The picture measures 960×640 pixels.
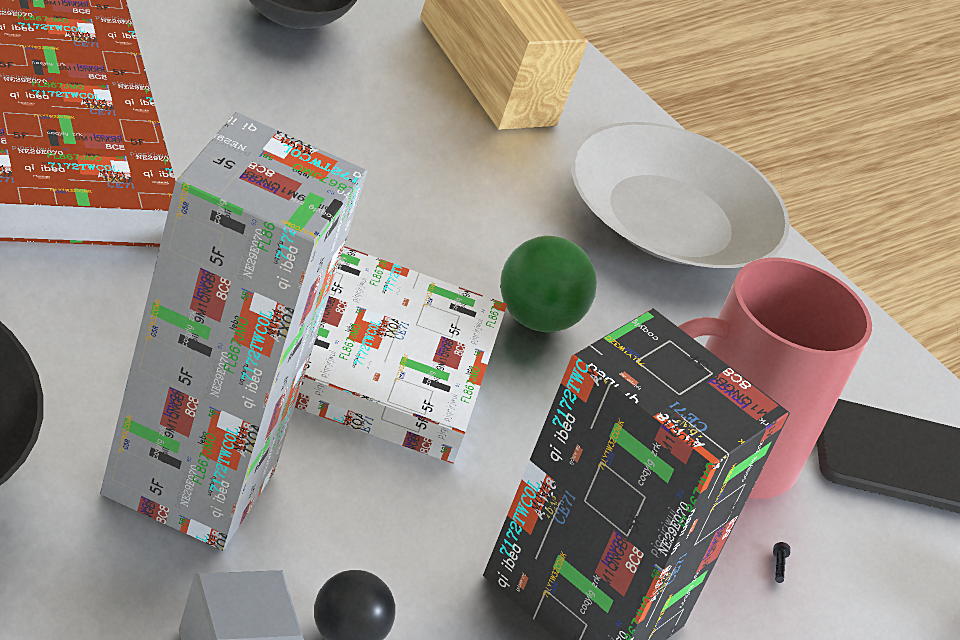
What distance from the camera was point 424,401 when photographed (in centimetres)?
122.9

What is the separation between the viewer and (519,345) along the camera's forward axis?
1.326m

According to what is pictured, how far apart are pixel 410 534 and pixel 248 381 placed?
0.159 meters

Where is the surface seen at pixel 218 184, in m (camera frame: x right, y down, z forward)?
(-0.118, -0.061, 1.023)

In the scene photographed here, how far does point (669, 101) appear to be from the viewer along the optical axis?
2.979 meters

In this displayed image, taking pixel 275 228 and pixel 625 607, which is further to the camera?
pixel 625 607

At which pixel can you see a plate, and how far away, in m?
(679, 195), 1.483 m

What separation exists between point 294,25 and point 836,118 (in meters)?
1.682

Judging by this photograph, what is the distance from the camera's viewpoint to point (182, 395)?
1088 millimetres

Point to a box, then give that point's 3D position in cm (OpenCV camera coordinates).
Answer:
(633, 485), at (7.3, 7.9, 108.2)

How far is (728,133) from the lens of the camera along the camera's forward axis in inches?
116.54

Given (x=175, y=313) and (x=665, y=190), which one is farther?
(x=665, y=190)

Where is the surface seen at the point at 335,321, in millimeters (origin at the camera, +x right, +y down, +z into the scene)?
(-80, 1, 1259)

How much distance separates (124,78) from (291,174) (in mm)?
358

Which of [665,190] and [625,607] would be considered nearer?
[625,607]

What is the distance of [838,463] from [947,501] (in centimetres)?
6.8

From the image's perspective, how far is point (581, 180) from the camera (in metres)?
1.437

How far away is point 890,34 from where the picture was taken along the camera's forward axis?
129.28 inches

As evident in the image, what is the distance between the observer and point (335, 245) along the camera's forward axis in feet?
3.504
